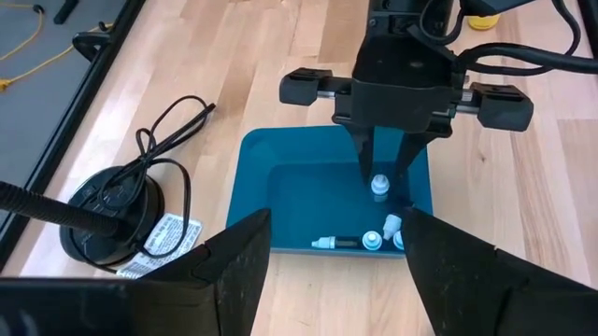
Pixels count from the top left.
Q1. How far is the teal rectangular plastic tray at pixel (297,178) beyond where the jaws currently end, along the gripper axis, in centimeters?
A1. 24.2

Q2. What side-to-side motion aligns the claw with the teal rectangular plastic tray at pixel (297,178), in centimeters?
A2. left: 1.6

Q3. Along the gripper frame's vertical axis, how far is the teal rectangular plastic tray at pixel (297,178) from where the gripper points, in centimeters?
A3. down: 7.7

